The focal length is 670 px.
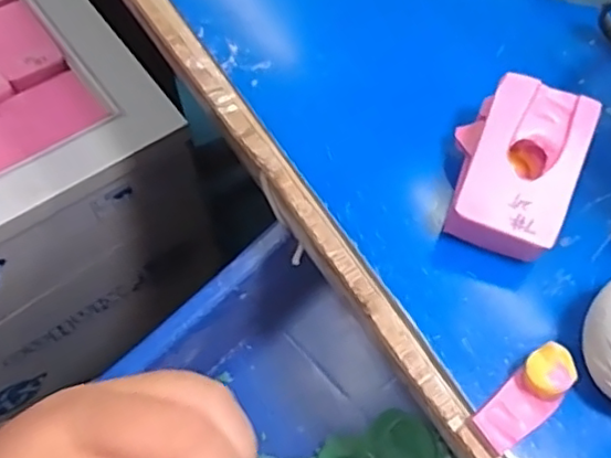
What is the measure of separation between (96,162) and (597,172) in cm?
34.4

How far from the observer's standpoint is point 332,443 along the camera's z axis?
15.75 inches

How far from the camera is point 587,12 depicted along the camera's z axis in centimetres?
36.6

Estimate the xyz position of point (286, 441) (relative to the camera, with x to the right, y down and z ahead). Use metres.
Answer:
(-0.010, 0.130, 0.410)

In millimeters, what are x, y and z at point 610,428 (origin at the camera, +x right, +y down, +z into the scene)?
(126, 83, 263)

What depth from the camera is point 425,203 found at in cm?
31.1

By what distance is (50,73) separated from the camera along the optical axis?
22.25 inches

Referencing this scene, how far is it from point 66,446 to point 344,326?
25.3 cm

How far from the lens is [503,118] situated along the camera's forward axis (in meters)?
0.29

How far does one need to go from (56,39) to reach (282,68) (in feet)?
0.98

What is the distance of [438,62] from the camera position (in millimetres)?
352

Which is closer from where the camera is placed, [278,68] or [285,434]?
[278,68]

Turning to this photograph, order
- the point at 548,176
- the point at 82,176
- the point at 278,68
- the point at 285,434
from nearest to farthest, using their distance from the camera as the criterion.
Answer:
1. the point at 548,176
2. the point at 278,68
3. the point at 285,434
4. the point at 82,176

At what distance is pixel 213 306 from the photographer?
1.238 ft

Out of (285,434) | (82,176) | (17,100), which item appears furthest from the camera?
(17,100)

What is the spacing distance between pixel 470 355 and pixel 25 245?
0.36 meters

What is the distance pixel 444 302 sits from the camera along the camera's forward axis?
0.947 feet

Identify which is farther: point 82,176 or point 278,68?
point 82,176

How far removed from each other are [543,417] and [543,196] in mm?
92

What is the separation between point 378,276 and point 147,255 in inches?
15.38

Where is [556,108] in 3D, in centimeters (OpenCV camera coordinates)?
(11.1, -5.3, 28.7)

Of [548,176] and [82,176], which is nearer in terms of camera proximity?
[548,176]

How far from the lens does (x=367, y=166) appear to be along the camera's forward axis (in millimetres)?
322
